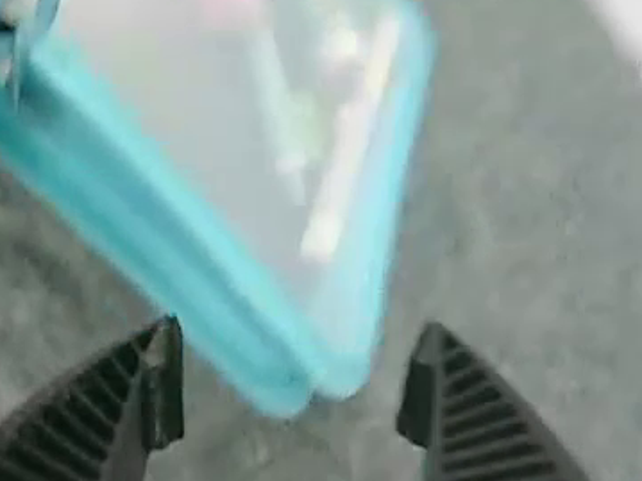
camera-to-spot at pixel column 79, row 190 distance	189 millimeters
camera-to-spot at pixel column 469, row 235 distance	339 millimeters
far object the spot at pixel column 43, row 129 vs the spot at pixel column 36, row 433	the spot at pixel column 43, row 129
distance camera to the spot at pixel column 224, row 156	318 millimeters
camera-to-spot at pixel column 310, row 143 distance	347 millimeters
